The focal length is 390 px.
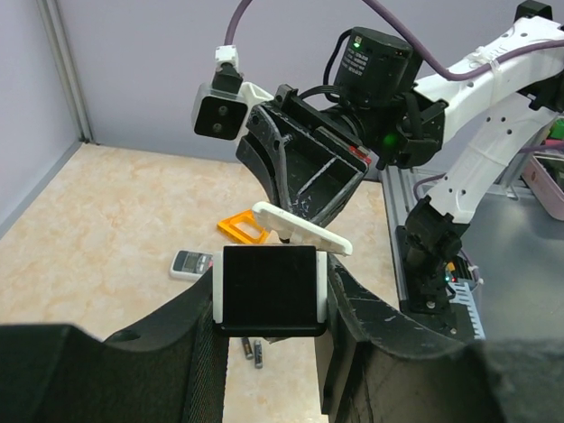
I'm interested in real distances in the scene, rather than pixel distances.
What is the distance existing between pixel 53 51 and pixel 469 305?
94.4 cm

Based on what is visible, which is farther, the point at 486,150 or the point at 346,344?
the point at 486,150

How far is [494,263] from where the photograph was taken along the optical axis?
74.3 cm

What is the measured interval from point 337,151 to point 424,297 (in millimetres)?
457

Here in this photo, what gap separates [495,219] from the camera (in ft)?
2.743

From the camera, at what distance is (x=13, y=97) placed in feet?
2.306

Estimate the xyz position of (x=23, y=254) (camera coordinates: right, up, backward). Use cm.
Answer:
(-44.5, -7.4, -65.9)

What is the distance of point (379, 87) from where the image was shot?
0.334m

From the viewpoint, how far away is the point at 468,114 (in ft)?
1.397

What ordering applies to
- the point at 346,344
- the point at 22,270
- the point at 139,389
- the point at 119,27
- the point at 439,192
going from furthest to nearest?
the point at 119,27
the point at 22,270
the point at 439,192
the point at 346,344
the point at 139,389

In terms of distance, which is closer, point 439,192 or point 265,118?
point 265,118

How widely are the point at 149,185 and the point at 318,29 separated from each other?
0.464 m

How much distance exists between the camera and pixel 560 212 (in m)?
0.837

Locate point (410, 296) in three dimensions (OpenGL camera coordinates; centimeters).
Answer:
(21.6, -14.3, -66.1)

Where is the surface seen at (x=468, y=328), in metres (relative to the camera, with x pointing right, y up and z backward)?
(0.300, -0.189, -0.627)

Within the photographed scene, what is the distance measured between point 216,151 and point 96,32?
347 mm

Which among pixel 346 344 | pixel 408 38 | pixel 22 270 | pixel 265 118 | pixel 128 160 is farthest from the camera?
pixel 128 160

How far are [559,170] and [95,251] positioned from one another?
3.478ft

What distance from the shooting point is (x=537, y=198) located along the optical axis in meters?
0.902

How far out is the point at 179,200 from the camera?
79.6 centimetres

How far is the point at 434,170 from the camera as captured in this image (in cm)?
94.2

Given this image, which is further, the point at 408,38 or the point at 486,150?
the point at 486,150

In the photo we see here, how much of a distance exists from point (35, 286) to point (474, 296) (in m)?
0.733
